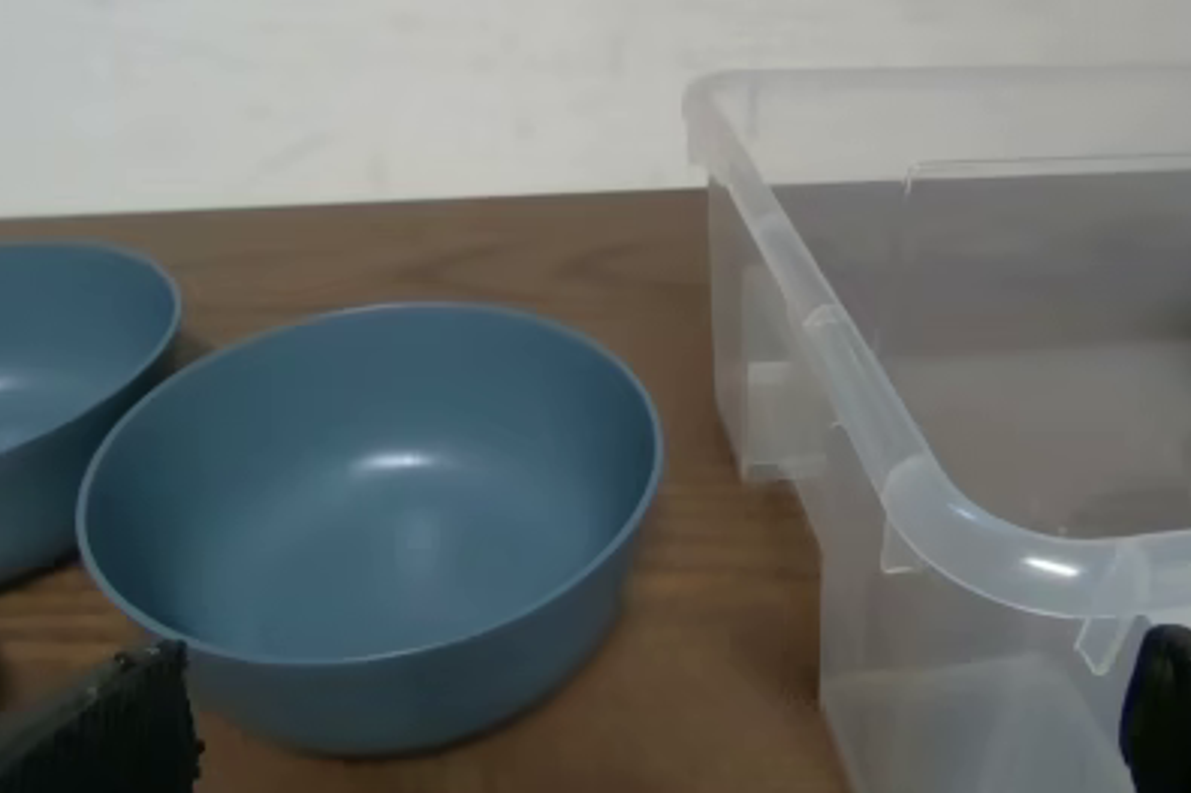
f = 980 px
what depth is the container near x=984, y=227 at Roughly 42.0 cm from the viewpoint.
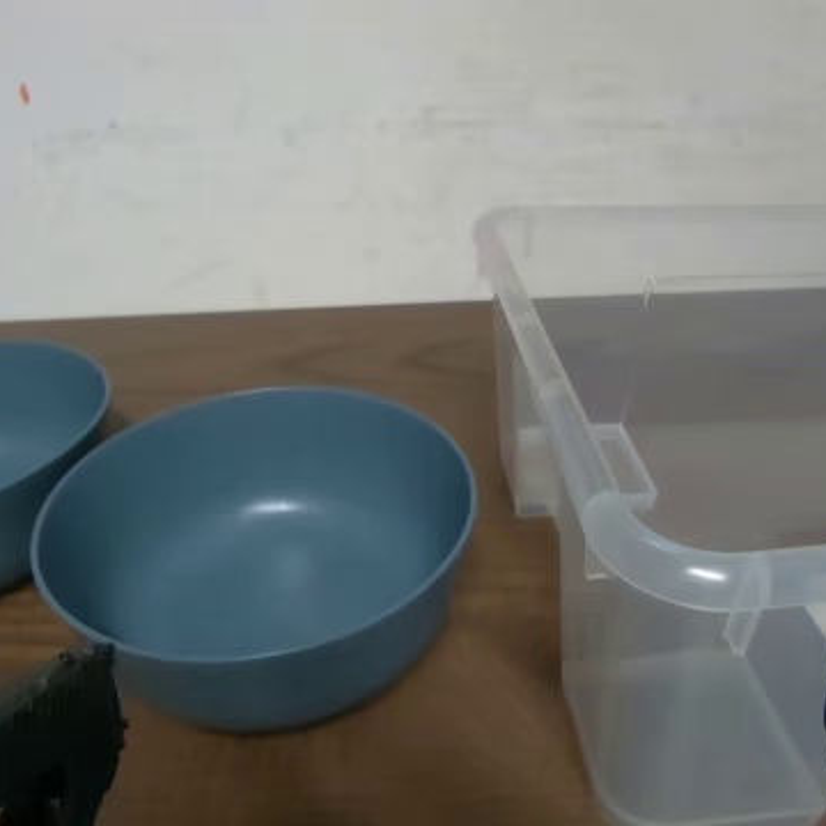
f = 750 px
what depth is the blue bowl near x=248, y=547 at Roughly 34.5 cm from the viewpoint.
